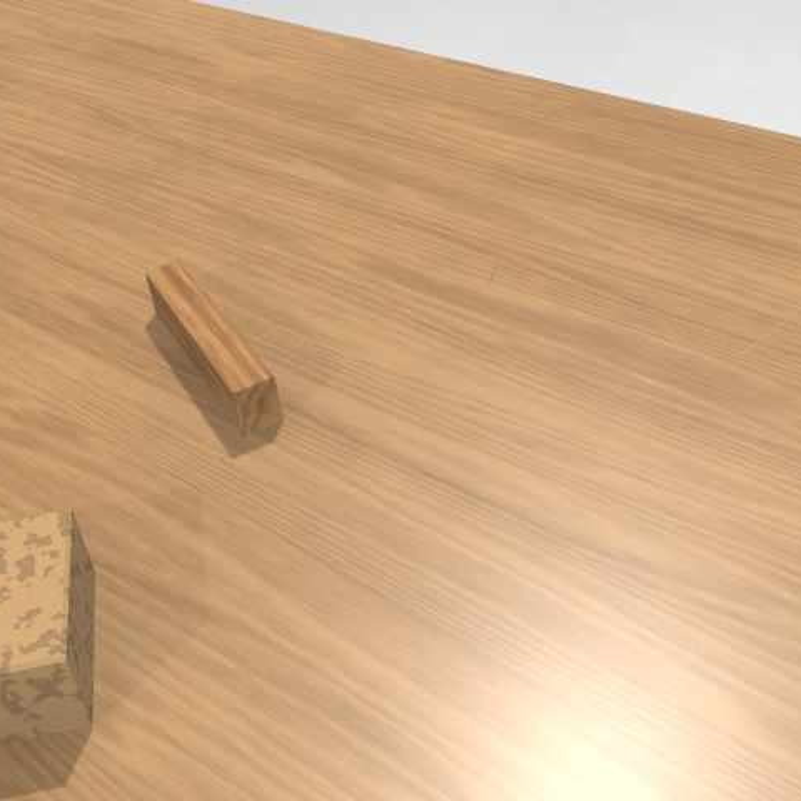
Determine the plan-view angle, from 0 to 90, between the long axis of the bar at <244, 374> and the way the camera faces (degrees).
24
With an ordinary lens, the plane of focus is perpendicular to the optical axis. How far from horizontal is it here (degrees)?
51
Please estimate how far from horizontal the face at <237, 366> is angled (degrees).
0
